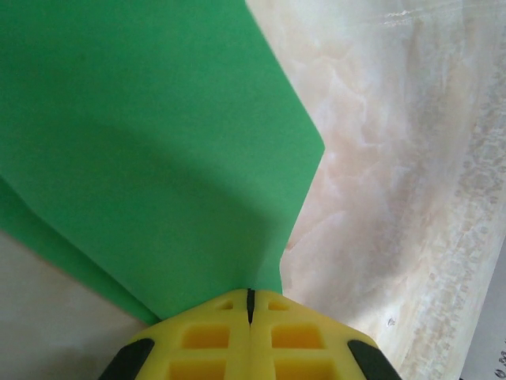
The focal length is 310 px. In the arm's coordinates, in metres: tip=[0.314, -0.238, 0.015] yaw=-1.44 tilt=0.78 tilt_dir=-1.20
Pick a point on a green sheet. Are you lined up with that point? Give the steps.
Green sheet: pixel (159, 142)
Where the gripper would land if it went straight down: (245, 302)
Offset right in the picture ≈ -0.025 m
Offset up in the picture ≈ 0.051 m
Picture right, in the arm's axes = (cos(yaw), sin(yaw)) = (cos(-1.44), sin(-1.44)) = (0.130, -0.991)
Picture up, in the arm's axes = (-sin(yaw), cos(yaw)) = (0.991, 0.130)
Move = offset right * picture right + offset up * picture up = -0.025 * (0.130, -0.991) + 0.051 * (0.991, 0.130) = (0.047, 0.031) m
Goal = tip + move = (0.314, -0.238) + (0.047, 0.031) = (0.361, -0.207) m
Distance to move = sqrt(0.047^2 + 0.031^2) = 0.056 m
Lined up (within 0.02 m)? 0.056 >= 0.02, so no
